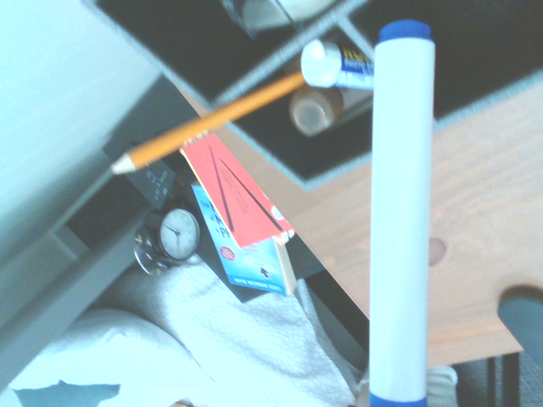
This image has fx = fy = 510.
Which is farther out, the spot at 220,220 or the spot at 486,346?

The spot at 220,220

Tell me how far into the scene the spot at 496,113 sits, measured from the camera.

0.303 meters

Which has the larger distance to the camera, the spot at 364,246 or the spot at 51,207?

The spot at 51,207

